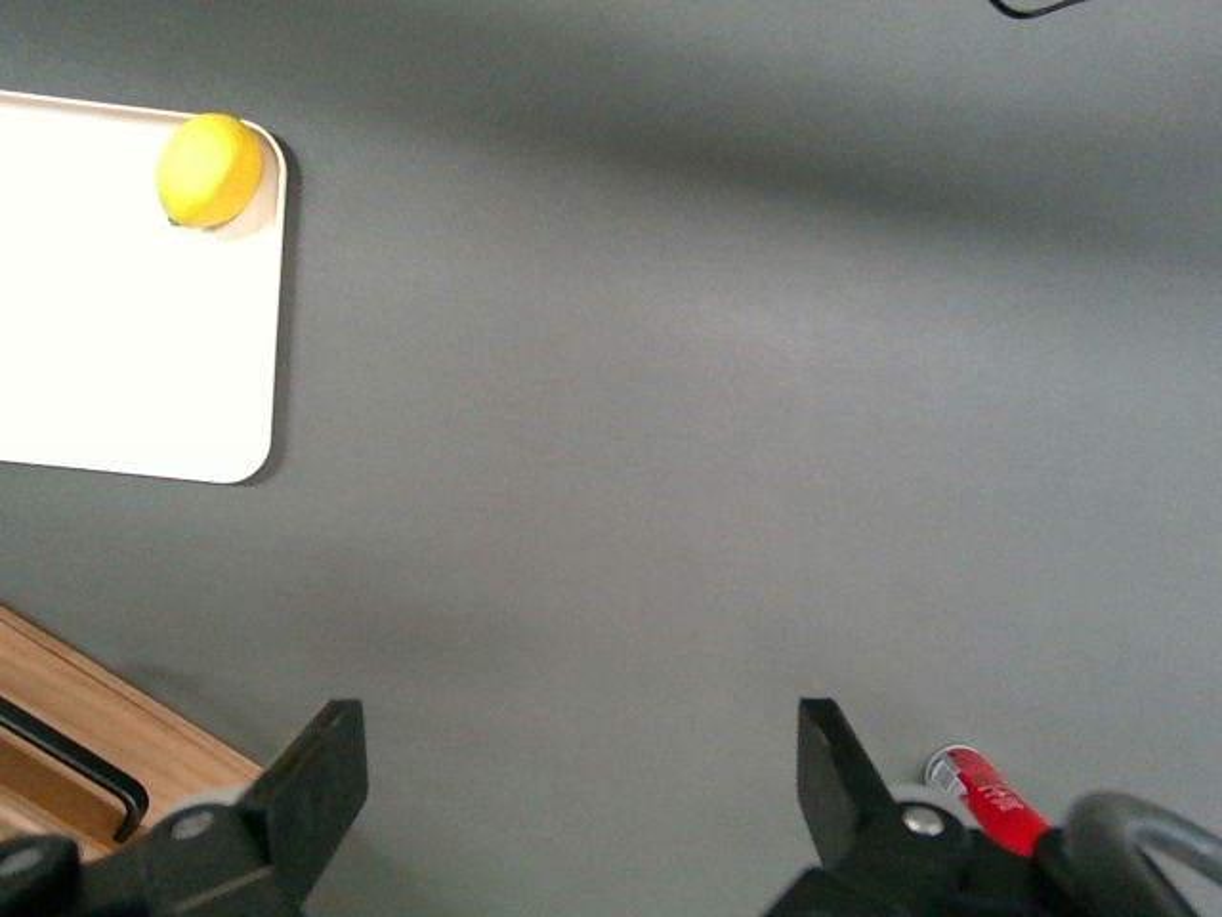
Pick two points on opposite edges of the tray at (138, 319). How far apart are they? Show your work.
True span ≈ 26.7 cm
Edges: (123, 471), (145, 110)
Span in pixels = √((145 - 123)² + (471 - 110)²) = 362 px
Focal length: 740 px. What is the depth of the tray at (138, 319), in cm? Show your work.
Depth = focal length × true span / span in pixels = 740 × 26.7 / 362 = 54.6 cm
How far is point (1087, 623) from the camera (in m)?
0.60
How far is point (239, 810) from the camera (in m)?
0.11
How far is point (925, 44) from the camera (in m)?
0.55
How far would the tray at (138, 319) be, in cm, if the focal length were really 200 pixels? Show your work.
Depth = focal length × true span / span in pixels = 200 × 26.7 / 362 = 14.8 cm
